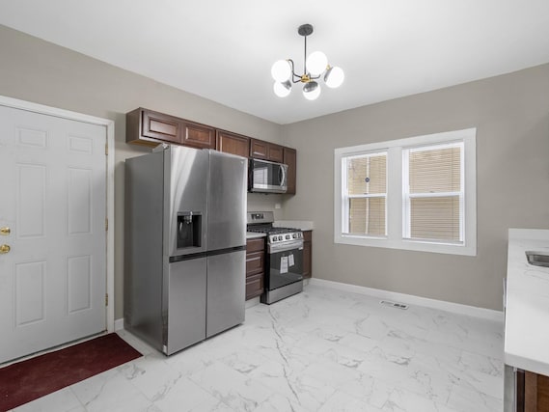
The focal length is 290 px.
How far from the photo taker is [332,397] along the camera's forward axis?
6.42 feet

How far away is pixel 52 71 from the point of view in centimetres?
249

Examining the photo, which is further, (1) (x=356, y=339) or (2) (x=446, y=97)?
(2) (x=446, y=97)

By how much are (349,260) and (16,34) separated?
4372mm

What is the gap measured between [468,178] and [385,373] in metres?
2.40

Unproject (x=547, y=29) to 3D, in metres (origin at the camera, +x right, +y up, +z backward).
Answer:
(2.20, 1.43, -2.45)

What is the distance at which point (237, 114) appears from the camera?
432 centimetres

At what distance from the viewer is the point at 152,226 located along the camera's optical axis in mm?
2582

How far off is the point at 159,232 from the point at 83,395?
124 centimetres

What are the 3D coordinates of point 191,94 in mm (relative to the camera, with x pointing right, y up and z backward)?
(-1060, 1424, -3653)

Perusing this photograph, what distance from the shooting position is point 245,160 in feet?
10.2

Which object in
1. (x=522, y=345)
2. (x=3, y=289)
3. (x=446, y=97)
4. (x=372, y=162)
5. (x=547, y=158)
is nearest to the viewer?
(x=522, y=345)

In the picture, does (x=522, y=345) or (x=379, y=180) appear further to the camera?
(x=379, y=180)

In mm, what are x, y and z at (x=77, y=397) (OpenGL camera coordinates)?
(-1321, -1279, -1892)

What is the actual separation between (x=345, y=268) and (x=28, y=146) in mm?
3951

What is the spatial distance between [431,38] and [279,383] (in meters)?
3.04

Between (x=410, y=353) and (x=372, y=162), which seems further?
(x=372, y=162)

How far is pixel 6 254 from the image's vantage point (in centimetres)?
225

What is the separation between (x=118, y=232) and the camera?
293 cm

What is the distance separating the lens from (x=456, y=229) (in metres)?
3.59

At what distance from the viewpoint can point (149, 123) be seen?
2.87 meters

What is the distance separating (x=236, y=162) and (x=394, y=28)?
5.88 feet

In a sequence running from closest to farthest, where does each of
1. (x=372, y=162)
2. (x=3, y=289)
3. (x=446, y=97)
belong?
(x=3, y=289)
(x=446, y=97)
(x=372, y=162)
